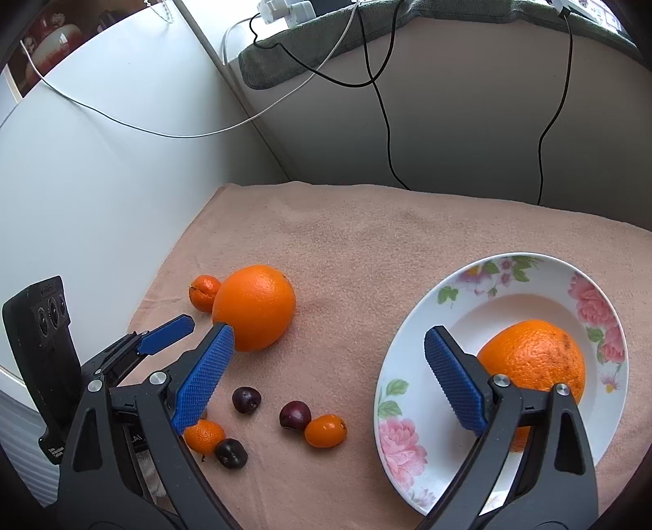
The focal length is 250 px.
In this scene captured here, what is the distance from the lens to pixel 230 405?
185 millimetres

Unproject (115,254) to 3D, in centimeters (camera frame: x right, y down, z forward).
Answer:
(-31.0, -0.4, 27.0)

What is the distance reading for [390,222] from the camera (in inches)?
9.13

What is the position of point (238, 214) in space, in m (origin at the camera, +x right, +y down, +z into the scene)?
(-0.128, -0.062, 0.342)

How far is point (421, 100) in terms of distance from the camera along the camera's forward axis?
266 mm

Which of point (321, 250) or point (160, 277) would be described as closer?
point (321, 250)

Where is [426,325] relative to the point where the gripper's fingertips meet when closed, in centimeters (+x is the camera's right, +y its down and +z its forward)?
(6.1, 0.6, 1.5)

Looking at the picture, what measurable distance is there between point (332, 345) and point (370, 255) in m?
0.09

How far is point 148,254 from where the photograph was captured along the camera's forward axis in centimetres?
32.0

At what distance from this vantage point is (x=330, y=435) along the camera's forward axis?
133 millimetres

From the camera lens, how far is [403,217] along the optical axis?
22.9cm

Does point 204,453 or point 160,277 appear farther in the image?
point 160,277

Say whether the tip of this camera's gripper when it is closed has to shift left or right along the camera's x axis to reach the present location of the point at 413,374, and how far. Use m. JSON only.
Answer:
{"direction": "right", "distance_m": 0.051}

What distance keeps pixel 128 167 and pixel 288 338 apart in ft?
1.08

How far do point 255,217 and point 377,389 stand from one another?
26.1cm

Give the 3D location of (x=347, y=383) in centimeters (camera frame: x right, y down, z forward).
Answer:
(1.5, 9.2, 16.7)

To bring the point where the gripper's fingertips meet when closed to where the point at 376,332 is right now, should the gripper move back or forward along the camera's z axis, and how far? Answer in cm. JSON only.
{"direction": "forward", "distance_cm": 5.0}

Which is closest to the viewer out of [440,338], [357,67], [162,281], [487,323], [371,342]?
[440,338]

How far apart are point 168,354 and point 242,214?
21.4 centimetres

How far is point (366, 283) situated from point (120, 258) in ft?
1.14

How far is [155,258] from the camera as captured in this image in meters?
0.33

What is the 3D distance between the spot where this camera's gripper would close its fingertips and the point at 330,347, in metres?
0.07

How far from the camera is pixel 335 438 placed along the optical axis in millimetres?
133

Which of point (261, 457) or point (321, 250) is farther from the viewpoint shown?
point (321, 250)

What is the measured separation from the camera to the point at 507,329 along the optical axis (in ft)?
0.35

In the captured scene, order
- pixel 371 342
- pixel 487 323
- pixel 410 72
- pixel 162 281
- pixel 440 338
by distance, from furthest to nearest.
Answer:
pixel 162 281 > pixel 410 72 > pixel 371 342 > pixel 487 323 > pixel 440 338

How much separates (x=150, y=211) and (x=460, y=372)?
414 mm
